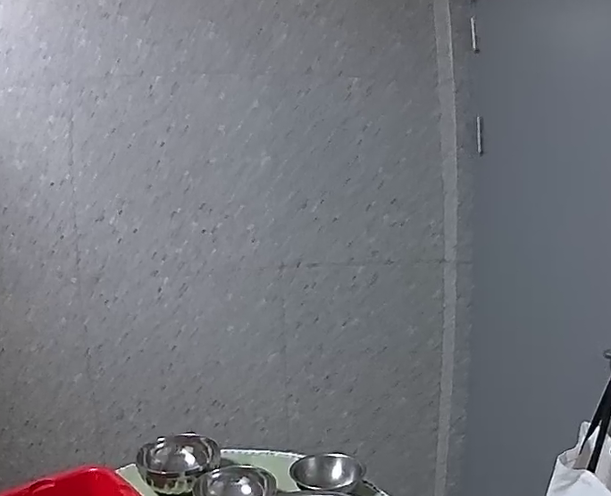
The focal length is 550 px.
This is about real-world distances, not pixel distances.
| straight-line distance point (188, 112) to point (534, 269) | 1.0 m. |
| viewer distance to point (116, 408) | 1.5 m. |
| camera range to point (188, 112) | 1.5 m. |
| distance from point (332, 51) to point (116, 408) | 1.2 m. |
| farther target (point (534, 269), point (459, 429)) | Point (459, 429). |
